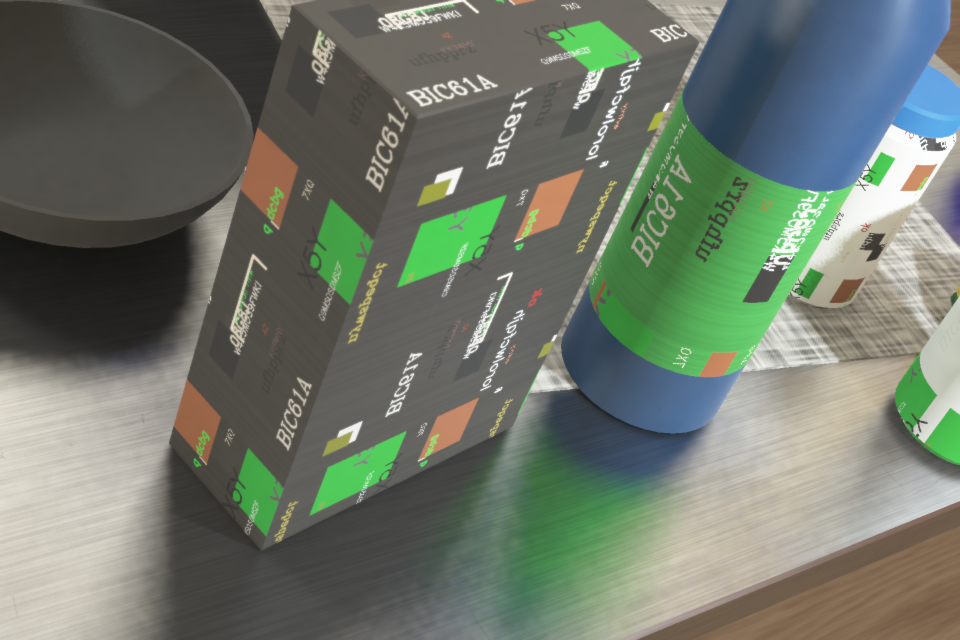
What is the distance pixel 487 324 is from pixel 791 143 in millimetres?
149

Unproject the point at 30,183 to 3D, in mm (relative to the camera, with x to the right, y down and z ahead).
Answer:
(-216, -65, 729)

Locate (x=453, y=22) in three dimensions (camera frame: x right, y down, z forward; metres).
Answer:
(-0.009, -0.104, 0.531)

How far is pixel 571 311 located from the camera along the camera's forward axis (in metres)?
0.796

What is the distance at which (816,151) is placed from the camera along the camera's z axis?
638mm

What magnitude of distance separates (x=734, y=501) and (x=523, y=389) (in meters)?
0.121

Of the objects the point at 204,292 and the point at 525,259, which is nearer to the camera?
the point at 525,259

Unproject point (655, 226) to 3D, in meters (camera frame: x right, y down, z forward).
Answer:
(0.080, -0.042, 0.690)

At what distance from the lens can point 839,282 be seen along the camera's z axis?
853 mm

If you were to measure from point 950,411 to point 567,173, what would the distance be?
1.028ft

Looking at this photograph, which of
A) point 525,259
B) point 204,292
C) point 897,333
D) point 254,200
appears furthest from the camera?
point 897,333

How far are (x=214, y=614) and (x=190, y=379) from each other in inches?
3.75

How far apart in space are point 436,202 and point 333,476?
0.146 metres

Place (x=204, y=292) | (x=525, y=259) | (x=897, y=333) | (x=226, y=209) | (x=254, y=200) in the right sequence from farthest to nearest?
(x=897, y=333)
(x=226, y=209)
(x=204, y=292)
(x=525, y=259)
(x=254, y=200)

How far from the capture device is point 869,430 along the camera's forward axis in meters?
0.806

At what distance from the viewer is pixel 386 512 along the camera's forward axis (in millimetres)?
653

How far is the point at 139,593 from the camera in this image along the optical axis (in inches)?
22.92

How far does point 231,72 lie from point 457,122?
393 mm

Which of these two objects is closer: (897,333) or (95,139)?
(95,139)

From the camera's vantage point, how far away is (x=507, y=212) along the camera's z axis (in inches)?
22.29

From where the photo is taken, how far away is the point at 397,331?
1.867 ft

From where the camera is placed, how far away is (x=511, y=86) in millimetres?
511

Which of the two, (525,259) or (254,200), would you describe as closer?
(254,200)
